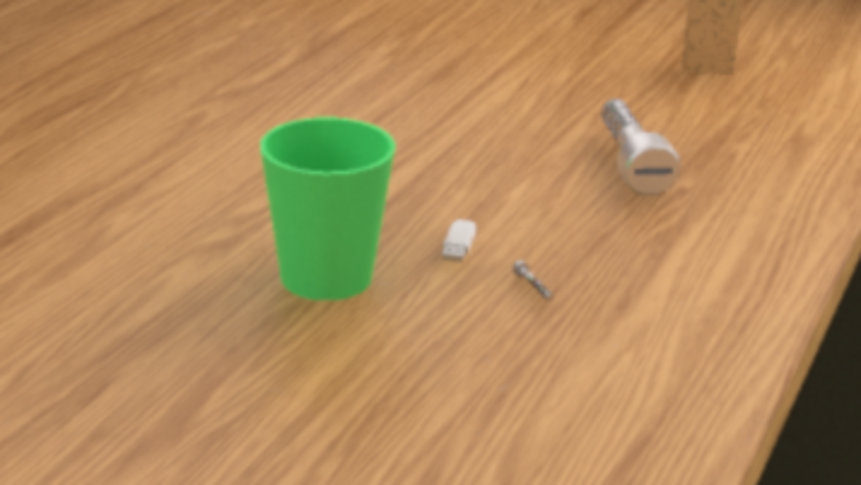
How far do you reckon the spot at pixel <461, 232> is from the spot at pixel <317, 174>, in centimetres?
14
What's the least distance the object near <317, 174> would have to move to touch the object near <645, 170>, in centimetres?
19
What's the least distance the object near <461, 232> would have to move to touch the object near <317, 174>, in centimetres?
4
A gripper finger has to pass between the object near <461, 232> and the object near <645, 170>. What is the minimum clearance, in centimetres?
11
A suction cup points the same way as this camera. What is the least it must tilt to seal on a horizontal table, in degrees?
62
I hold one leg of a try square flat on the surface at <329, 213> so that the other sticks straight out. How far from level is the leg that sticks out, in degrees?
8
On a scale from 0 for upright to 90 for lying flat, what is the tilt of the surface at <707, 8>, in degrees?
0
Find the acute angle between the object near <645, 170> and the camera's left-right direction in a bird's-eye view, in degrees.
81
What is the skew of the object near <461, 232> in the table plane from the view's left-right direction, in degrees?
78
